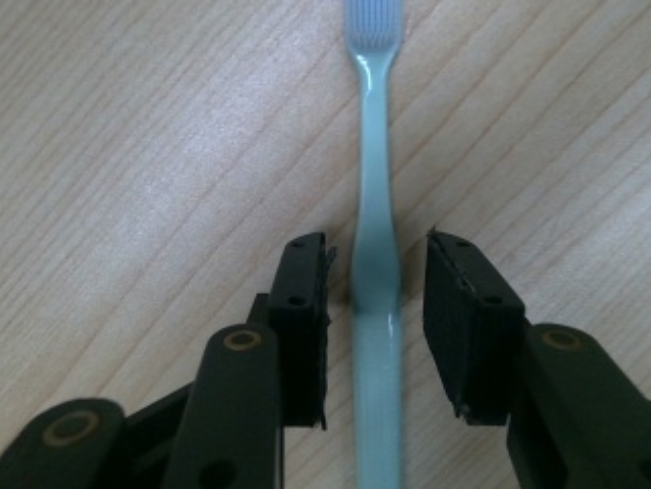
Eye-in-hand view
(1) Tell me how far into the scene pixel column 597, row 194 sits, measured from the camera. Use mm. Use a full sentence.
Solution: Along the camera's viewing axis, pixel column 597, row 194 is 106 mm out.
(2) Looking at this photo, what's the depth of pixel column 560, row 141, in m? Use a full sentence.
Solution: The distance between the lens and pixel column 560, row 141 is 0.104 m.
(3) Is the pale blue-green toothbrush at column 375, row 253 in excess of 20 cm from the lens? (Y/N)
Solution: N
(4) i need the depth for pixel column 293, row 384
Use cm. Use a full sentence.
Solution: Looking through the camera, pixel column 293, row 384 is about 7.4 cm away.
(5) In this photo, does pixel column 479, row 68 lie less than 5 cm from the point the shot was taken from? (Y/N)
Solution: N
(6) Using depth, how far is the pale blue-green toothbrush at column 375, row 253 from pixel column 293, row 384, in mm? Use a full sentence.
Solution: Going straight from the pale blue-green toothbrush at column 375, row 253 to pixel column 293, row 384 covers 44 mm.
